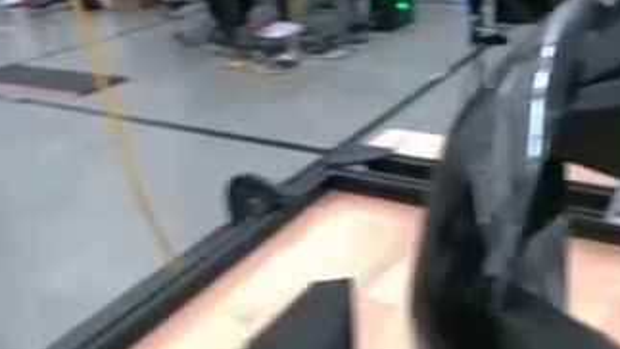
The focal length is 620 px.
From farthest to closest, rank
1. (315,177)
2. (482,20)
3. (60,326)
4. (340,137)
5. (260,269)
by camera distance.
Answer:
(340,137) > (60,326) > (482,20) > (315,177) > (260,269)

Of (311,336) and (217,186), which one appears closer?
(311,336)

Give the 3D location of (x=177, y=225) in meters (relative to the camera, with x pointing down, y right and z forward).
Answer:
(0.200, -0.515, 2.465)

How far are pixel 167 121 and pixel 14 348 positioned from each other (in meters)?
1.91

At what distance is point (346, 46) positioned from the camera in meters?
4.76

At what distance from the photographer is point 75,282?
215.9cm

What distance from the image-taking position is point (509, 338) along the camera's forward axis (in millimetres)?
79

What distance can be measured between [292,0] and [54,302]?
10.620 ft

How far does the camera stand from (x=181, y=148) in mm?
3196

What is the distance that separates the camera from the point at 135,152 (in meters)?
3.20

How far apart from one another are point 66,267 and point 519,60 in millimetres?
2352

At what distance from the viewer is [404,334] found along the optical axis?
0.45 meters

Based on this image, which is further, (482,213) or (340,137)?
(340,137)

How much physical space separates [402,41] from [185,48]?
1770mm

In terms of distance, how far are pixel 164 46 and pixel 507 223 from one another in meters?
5.42

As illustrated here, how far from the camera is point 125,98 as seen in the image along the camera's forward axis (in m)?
4.04

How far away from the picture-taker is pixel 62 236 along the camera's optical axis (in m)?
2.46

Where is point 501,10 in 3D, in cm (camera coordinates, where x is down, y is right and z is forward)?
(-25.7, 30.2, 96.1)

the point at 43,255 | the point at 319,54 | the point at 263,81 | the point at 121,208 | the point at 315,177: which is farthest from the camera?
the point at 319,54

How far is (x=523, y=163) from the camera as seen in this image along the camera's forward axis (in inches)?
4.04

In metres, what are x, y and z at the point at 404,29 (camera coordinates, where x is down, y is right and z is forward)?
(-1.171, 0.766, 5.013)

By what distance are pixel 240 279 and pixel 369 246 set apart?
11.7cm
